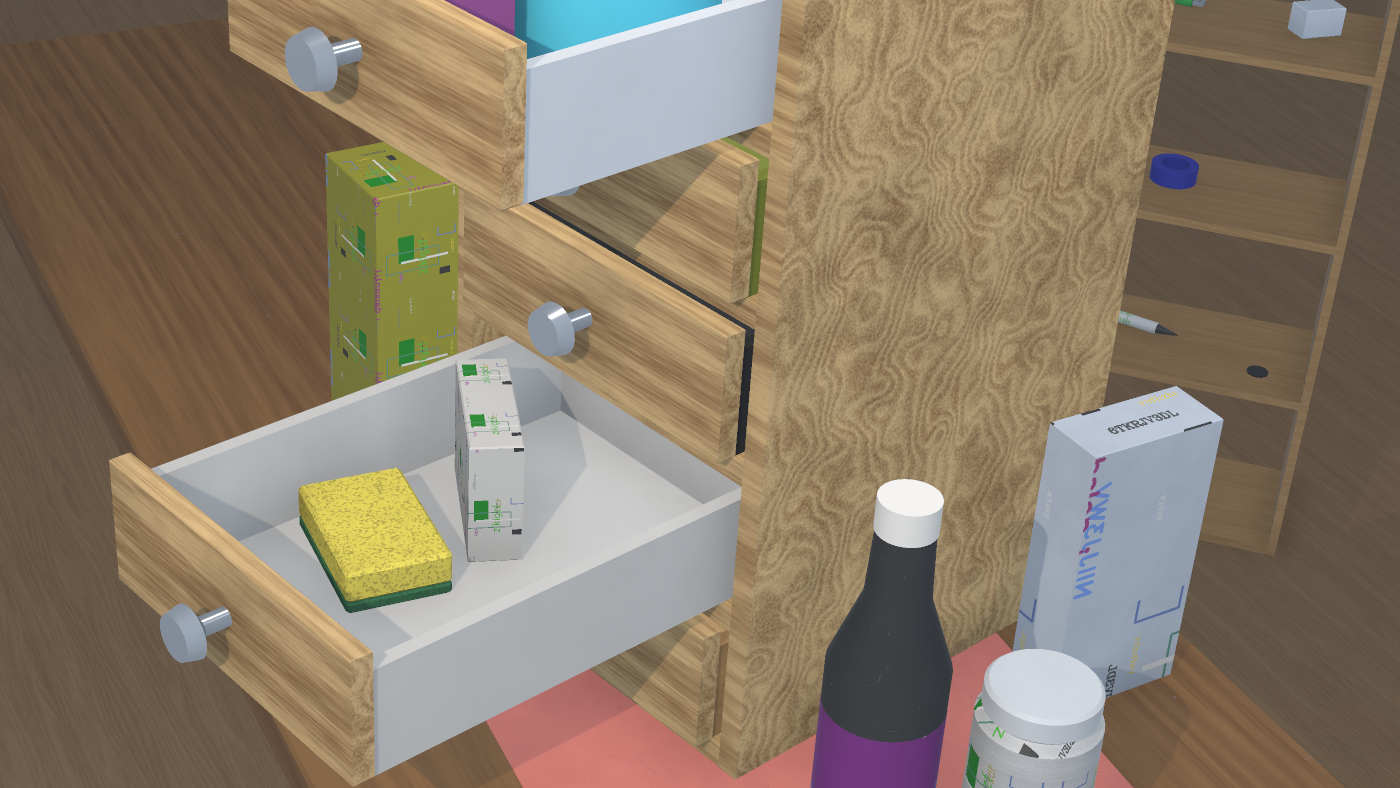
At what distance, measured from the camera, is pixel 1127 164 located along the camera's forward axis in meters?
1.222

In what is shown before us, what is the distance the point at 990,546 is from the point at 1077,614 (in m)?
0.074

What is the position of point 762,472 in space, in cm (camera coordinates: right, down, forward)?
(3.0, 3.8, 111.5)

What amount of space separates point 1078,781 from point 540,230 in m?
0.379

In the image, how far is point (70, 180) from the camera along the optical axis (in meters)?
1.762

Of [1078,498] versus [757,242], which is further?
[1078,498]

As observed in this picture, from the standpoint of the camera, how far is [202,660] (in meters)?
2.365

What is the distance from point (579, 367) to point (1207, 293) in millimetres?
2152

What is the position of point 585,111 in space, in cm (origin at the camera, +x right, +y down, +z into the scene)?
(-4.7, -11.7, 95.9)

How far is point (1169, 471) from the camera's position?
122.3 cm

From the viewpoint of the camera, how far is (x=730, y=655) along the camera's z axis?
1.182 m

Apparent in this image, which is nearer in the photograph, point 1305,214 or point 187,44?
point 187,44

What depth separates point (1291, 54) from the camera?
2.384m

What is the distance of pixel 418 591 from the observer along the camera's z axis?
1.155 metres

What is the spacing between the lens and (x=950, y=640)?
130.7cm

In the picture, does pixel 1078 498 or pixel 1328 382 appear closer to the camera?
pixel 1078 498

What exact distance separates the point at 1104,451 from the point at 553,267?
0.978 ft
